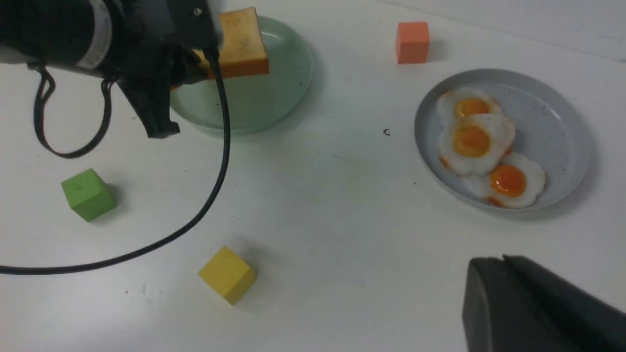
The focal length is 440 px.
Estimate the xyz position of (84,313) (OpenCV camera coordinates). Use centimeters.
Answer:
(-23.0, 12.5, 43.0)

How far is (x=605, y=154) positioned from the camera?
49.6cm

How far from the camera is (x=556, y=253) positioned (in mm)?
443

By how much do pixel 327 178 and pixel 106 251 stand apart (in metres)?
0.243

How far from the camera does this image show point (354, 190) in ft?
1.587

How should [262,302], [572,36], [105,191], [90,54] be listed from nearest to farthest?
[90,54], [262,302], [105,191], [572,36]

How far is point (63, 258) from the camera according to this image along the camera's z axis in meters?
0.457

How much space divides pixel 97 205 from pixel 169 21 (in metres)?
0.226

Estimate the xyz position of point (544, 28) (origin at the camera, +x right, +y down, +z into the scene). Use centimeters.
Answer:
(29.4, -20.6, 59.1)

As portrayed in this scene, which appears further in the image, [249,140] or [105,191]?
[249,140]

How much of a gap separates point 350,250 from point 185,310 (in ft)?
0.560

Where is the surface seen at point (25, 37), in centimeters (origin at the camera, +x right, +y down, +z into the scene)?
(-18.0, -8.9, 26.9)

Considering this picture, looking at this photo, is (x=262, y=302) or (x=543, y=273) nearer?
(x=543, y=273)

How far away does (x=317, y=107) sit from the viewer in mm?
540

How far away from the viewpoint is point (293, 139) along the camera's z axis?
0.518m

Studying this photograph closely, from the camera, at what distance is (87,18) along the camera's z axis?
298 millimetres

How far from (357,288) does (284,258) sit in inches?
3.12

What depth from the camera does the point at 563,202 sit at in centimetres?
47.0

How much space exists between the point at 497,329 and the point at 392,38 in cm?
55.7

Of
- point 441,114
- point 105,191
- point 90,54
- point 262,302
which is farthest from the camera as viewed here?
point 441,114

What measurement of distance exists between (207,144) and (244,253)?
0.475 ft

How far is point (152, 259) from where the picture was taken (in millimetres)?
454

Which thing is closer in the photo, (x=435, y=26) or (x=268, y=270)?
(x=268, y=270)
